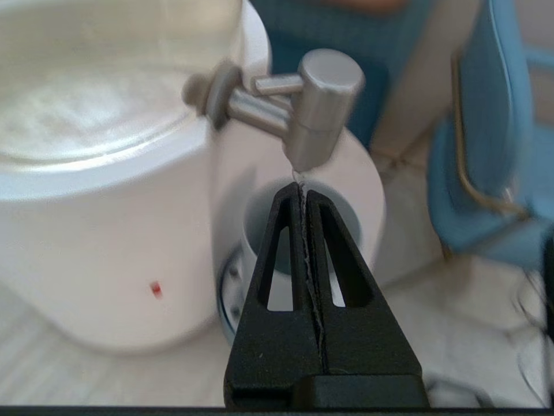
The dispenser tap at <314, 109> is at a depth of 153 mm.
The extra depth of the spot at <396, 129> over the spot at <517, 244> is 534 mm.
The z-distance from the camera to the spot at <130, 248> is 192 mm.
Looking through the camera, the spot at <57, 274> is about 197 mm away.
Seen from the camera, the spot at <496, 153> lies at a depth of 649 mm.
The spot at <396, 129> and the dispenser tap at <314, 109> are 1311 mm apart.
